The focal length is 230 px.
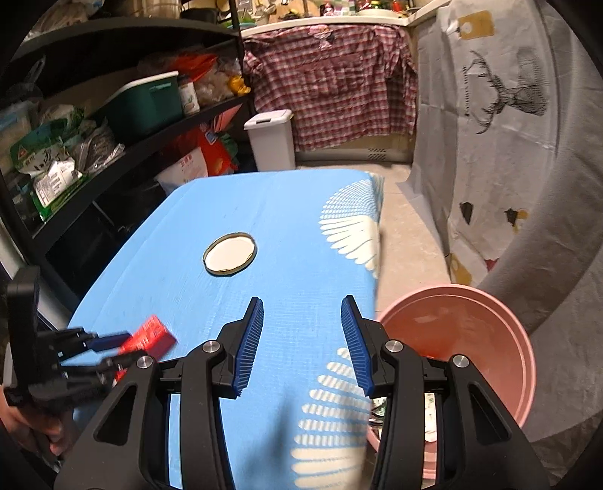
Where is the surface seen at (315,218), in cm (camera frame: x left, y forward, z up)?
(-2.1, 35.2, 4.4)

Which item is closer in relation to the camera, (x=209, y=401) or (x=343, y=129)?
(x=209, y=401)

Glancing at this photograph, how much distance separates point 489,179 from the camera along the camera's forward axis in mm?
348

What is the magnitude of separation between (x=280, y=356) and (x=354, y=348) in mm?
131

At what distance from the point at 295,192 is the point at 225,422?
1.221 feet

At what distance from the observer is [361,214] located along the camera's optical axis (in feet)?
1.115

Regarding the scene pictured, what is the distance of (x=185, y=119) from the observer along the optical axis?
1.820 feet

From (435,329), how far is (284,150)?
36.89 inches

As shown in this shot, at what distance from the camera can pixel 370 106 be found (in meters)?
0.928

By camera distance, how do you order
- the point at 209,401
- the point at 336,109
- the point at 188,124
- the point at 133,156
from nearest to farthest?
the point at 209,401, the point at 133,156, the point at 188,124, the point at 336,109

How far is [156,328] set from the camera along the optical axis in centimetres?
20.2

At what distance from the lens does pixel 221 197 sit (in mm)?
444

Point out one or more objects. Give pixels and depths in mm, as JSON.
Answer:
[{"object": "round metal lid", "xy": [229, 254], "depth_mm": 311}, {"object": "pink basin", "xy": [490, 339], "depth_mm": 236}, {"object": "table", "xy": [293, 211], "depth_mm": 373}, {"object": "white lidded bin", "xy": [270, 139], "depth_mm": 940}]

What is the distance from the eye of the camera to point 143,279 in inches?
11.66

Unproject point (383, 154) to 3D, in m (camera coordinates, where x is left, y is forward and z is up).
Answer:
(-0.460, 1.168, 0.521)

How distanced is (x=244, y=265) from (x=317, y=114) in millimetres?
999

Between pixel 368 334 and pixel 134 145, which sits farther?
pixel 134 145

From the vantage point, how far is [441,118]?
0.558 metres
